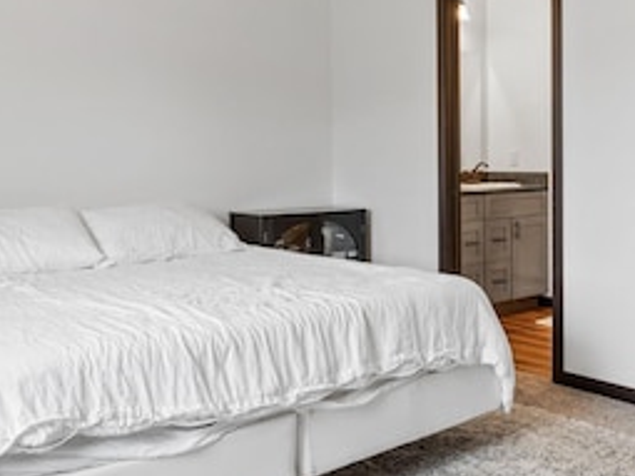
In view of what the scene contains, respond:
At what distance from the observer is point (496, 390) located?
3.09 m

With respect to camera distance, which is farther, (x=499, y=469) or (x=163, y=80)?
(x=163, y=80)

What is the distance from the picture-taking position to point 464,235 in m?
5.06

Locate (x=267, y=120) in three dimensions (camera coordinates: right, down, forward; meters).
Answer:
(-0.30, -0.70, 4.85)

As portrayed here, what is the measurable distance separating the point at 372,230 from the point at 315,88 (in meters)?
0.95

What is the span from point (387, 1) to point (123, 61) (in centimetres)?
157

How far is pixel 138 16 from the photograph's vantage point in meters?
4.30

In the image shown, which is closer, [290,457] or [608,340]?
[290,457]

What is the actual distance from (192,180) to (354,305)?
220cm

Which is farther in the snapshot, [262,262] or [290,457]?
[262,262]

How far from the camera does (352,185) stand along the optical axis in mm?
5097

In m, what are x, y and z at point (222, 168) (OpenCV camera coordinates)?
(-0.54, -0.41, 4.69)

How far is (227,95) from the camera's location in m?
4.67

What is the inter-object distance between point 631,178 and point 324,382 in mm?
1888

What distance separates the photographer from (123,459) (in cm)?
212

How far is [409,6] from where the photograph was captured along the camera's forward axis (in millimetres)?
4576

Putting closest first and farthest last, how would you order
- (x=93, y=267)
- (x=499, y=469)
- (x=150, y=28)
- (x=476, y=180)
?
1. (x=499, y=469)
2. (x=93, y=267)
3. (x=150, y=28)
4. (x=476, y=180)

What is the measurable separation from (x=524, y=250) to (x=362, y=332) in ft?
10.4

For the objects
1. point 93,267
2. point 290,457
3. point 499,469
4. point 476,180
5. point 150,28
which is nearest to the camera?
point 290,457

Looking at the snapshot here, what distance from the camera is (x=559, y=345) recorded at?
4003 millimetres

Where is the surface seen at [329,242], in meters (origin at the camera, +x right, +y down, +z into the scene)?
(0.07, 0.02, 4.90)

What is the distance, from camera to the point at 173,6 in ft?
14.5

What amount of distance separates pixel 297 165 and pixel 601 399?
2200mm
